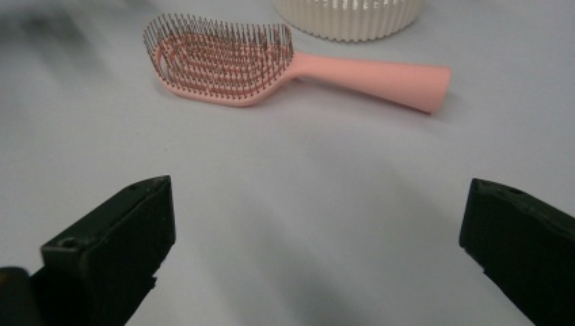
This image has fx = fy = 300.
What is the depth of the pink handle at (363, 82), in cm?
19.3
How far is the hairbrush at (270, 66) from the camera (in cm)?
22.4
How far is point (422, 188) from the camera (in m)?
0.171
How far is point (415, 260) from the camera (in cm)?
14.9
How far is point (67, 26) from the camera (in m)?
0.320
